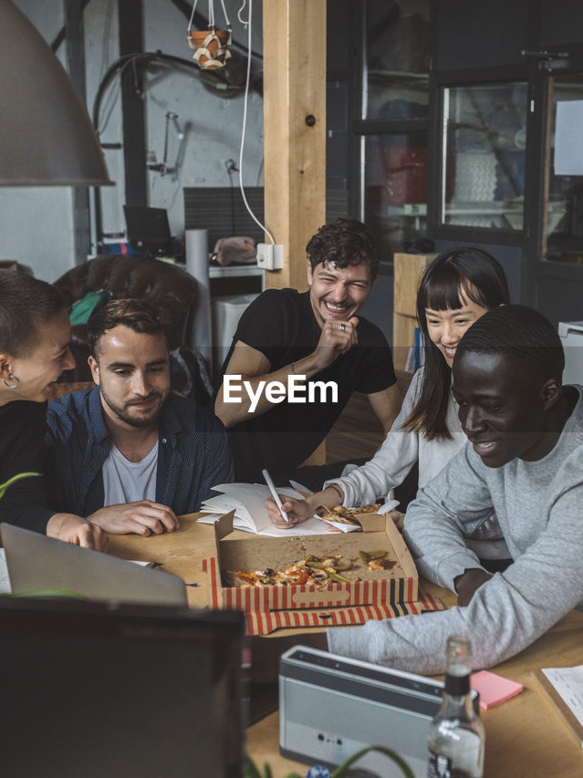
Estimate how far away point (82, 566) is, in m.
1.318
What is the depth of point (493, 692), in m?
1.425
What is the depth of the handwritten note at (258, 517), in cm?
211.1
